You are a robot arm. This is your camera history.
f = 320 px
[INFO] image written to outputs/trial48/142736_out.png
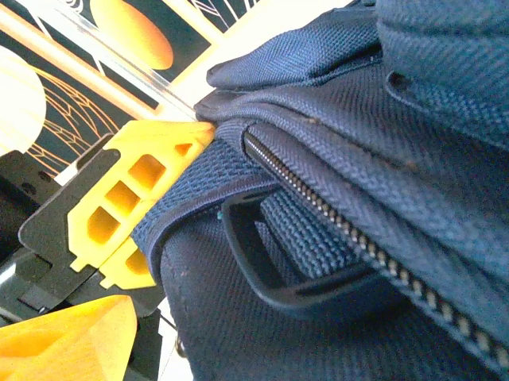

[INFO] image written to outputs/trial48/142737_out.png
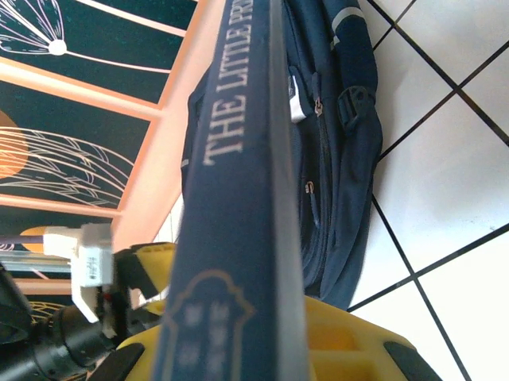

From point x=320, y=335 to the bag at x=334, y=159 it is 0.218 m.
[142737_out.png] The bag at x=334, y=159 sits 0.272 m from the camera.
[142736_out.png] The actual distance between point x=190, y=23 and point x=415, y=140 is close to 0.570 m.
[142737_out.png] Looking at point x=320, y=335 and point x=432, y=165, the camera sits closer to point x=320, y=335.
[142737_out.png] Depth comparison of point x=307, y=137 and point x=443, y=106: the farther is point x=307, y=137.
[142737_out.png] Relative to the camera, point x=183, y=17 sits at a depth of 0.469 m.
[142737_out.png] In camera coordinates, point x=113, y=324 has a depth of 0.263 m.
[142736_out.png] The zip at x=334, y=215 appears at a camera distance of 0.063 m.
